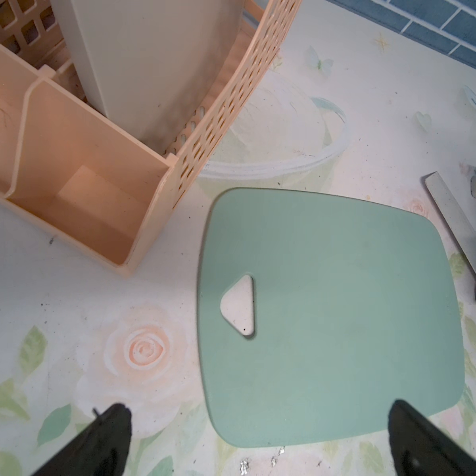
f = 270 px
- Which direction and how far sideways to align the fingertips with the mint-green plastic cutting board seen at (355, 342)? No need to be exact. Spell it out.
- ten centimetres to the right
- Is the mint-green plastic cutting board beyond where the jaws end up after a 28 centimetres advance along their pointing direction? True or false?
- false
